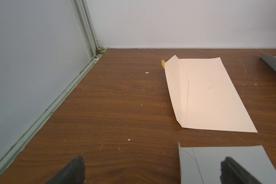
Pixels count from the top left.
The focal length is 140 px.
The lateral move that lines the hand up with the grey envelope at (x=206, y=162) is 7.3 cm to the right.
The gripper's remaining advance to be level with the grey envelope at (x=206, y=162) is 5.6 cm.
